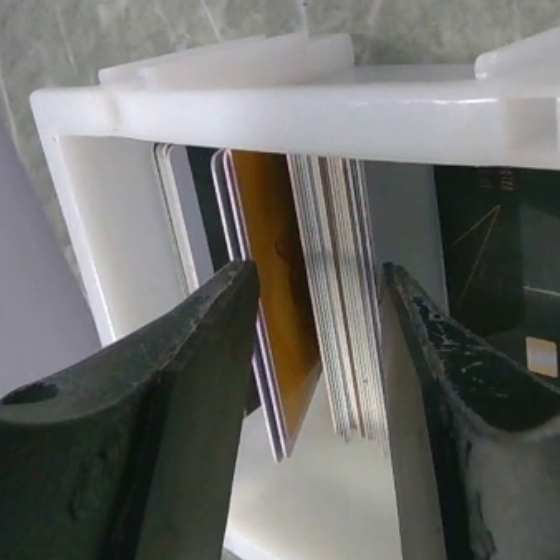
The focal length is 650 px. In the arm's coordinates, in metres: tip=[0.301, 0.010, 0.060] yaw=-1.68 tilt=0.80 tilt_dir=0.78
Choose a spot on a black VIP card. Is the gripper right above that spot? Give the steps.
Black VIP card: at (539, 242)
Going straight down, the gripper lands at: (365, 268)
Offset right in the picture ≈ 0.028 m
Offset up in the picture ≈ 0.003 m
Picture right, in the arm's axes = (cos(yaw), sin(yaw)) = (cos(-1.68), sin(-1.68)) = (-0.109, -0.994)
Picture up, in the arm's axes = (-sin(yaw), cos(yaw)) = (0.994, -0.109)
Move = offset right * picture right + offset up * picture up = 0.028 * (-0.109, -0.994) + 0.003 * (0.994, -0.109) = (0.000, -0.028) m
New position = tip + move = (0.301, 0.010) + (0.000, -0.028) = (0.301, -0.018) m
Distance to move = sqrt(0.000^2 + (-0.028)^2) = 0.028 m
Lined up (within 0.02 m)? 0.028 >= 0.02, so no
